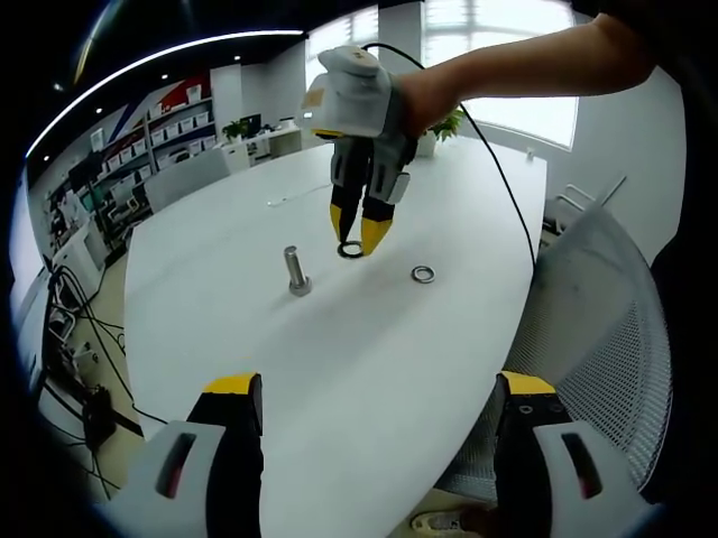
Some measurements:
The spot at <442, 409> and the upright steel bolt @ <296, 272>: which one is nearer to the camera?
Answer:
the spot at <442, 409>
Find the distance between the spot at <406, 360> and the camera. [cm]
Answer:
approx. 23.4 cm
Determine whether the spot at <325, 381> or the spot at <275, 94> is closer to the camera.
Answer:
the spot at <325, 381>
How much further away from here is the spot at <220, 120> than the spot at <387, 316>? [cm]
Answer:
approx. 282.0 cm
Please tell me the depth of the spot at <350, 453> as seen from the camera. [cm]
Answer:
approx. 16.0 cm
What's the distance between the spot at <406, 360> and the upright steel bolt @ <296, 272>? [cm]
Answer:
approx. 17.0 cm
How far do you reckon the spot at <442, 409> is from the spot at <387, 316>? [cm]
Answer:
approx. 12.7 cm
